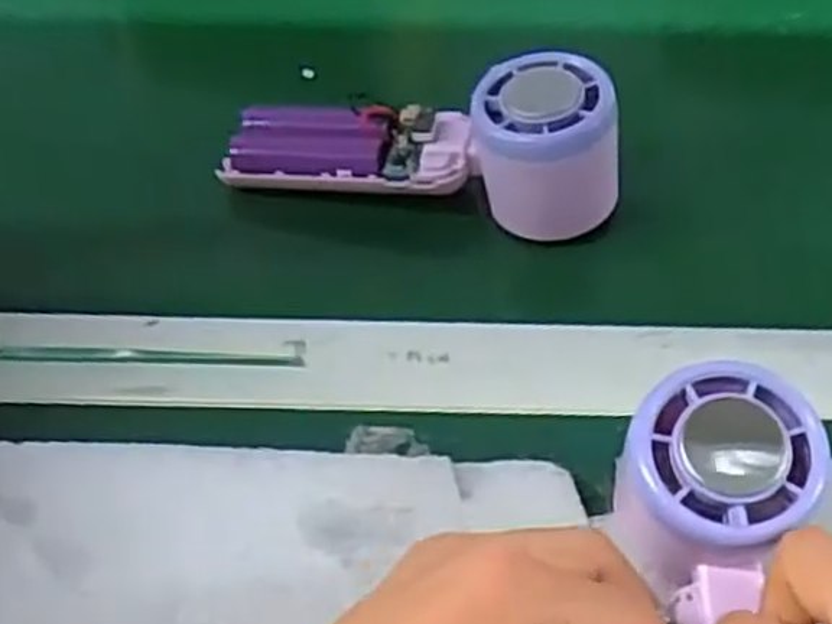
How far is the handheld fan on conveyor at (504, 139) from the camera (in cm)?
41.7
